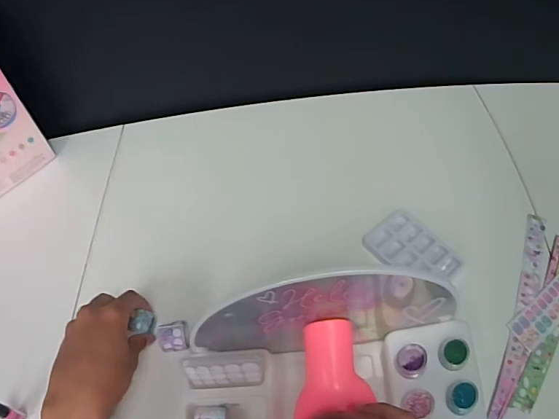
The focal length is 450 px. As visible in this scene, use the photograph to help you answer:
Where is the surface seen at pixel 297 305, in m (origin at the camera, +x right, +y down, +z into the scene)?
(0.015, 0.073, 0.346)

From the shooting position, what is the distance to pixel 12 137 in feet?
1.994

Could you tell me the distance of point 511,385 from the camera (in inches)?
15.29

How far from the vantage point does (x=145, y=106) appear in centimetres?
66.9

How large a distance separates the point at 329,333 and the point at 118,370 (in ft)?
0.610

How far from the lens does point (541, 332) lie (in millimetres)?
417

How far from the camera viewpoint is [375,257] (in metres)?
0.506

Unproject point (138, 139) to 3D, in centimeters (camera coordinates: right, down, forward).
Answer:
(-22.3, -11.4, 68.6)

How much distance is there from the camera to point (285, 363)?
414 mm

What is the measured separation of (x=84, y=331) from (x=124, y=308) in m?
0.051

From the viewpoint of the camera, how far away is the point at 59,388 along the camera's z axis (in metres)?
0.320

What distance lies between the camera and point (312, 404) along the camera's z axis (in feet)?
1.144

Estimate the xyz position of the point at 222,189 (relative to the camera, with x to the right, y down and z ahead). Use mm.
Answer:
(-76, -27, 597)

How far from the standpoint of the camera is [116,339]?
0.362 m

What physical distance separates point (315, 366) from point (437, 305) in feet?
0.391
